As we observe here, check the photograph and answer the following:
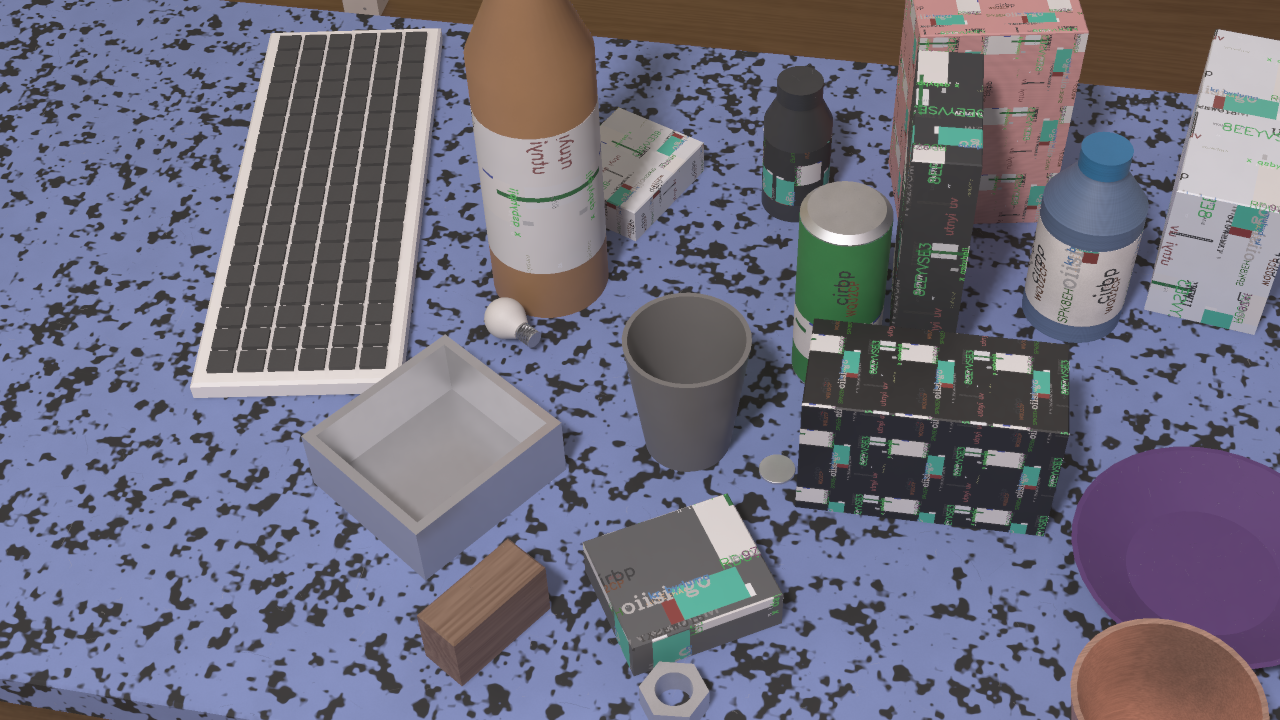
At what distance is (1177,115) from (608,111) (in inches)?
16.06

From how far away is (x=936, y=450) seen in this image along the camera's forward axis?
3.013 ft

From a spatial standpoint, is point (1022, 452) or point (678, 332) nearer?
point (1022, 452)

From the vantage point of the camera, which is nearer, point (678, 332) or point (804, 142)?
point (678, 332)

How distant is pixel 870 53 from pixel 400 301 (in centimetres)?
151.8

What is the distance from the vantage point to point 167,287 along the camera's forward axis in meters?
1.115

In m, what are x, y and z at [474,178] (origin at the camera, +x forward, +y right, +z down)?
(1.179, -0.116, -0.127)

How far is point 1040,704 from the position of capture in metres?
0.886

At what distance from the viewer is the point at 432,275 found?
1116mm

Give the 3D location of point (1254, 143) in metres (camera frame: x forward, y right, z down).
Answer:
(1.026, 0.375, -0.132)

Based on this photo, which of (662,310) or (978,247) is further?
(978,247)

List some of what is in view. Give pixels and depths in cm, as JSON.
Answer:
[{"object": "plate", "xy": [1187, 545], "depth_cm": 94.7}, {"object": "box", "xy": [933, 426], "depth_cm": 90.4}]

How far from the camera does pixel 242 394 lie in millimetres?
1044

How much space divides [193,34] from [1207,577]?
0.843 m

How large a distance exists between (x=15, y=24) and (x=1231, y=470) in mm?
957

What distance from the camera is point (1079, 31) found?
3.333ft

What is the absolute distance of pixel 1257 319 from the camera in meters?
1.047

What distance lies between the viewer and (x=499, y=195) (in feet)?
3.340
